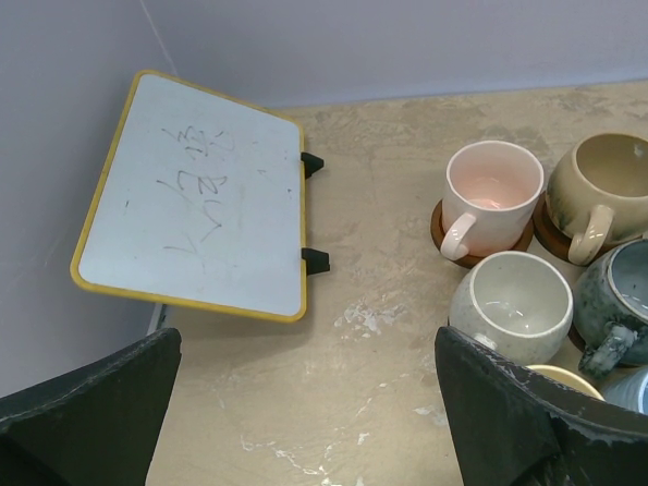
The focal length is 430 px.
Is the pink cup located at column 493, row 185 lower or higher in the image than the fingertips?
Higher.
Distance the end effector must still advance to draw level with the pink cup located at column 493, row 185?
273 mm.
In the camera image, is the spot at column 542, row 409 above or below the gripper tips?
Below.
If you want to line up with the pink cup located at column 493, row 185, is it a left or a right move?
Right.
